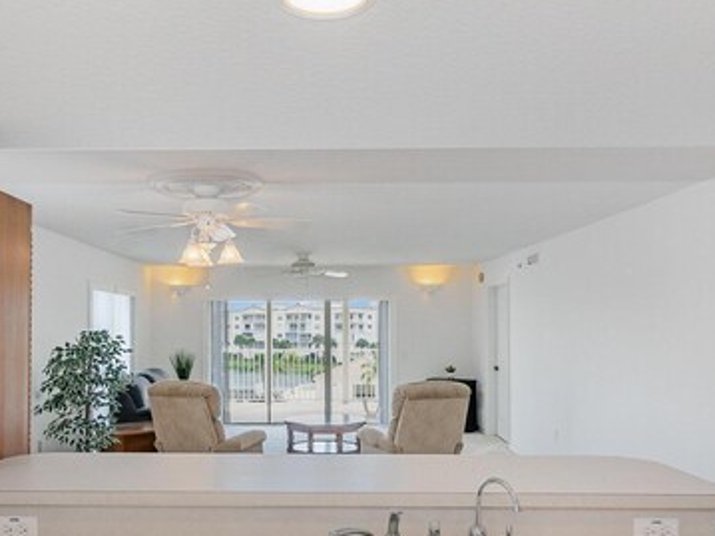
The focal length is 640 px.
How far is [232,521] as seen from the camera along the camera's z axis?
1800mm

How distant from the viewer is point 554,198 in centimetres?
468

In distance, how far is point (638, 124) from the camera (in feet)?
7.40

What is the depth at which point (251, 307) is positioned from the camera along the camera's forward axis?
9.77m

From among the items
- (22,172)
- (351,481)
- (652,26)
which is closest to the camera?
(652,26)

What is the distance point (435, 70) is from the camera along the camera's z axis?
70.6 inches

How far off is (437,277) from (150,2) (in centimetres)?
853

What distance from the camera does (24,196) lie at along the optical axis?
4.32 metres

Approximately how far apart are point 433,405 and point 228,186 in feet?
7.64

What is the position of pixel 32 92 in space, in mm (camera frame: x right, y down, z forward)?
(-951, -508, 1862)

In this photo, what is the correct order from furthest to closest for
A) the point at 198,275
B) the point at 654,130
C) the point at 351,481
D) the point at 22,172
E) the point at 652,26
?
the point at 198,275 → the point at 22,172 → the point at 654,130 → the point at 351,481 → the point at 652,26

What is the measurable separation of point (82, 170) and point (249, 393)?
22.3 feet

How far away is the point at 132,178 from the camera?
12.0ft

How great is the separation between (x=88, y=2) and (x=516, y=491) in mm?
1674

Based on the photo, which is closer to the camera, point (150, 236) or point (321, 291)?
point (150, 236)

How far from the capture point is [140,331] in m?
9.00

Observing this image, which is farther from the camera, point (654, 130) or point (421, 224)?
point (421, 224)

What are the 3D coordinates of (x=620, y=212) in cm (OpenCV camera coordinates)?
(209, -43, 523)

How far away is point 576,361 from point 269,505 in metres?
4.72

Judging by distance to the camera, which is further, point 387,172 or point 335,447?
point 335,447

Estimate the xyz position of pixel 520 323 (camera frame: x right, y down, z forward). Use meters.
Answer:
(1.91, 0.68, 7.56)

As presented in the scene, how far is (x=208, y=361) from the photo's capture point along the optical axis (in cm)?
952

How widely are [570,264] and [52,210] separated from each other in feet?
15.1
